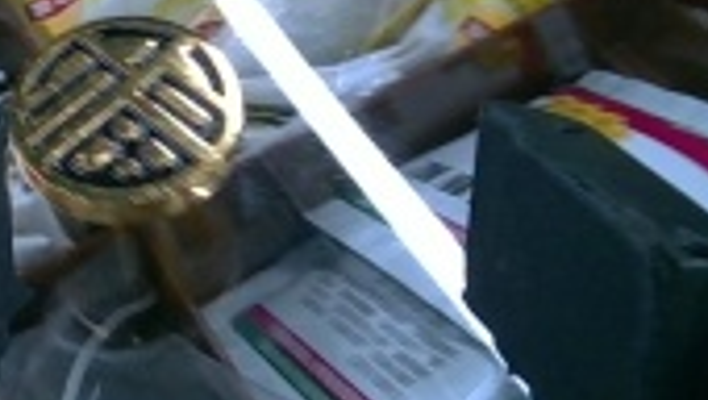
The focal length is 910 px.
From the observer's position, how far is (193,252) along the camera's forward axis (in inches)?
6.18

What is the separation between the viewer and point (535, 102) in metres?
0.205

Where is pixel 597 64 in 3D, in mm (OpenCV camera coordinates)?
(53, -31, 216)

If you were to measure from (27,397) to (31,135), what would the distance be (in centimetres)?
3.9

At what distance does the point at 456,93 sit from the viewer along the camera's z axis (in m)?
0.186

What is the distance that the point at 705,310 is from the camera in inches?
2.85

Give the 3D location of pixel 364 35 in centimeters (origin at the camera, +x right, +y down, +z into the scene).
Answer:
(0.1, -3.2, 18.0)

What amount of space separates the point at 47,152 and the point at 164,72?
0.021m

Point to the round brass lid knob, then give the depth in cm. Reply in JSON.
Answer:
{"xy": [122, 118], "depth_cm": 12.4}

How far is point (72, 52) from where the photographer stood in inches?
5.06

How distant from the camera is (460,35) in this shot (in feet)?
0.582

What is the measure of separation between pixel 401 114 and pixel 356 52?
0.049ft

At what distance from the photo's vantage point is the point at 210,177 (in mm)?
121

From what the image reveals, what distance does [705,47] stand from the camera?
0.649ft
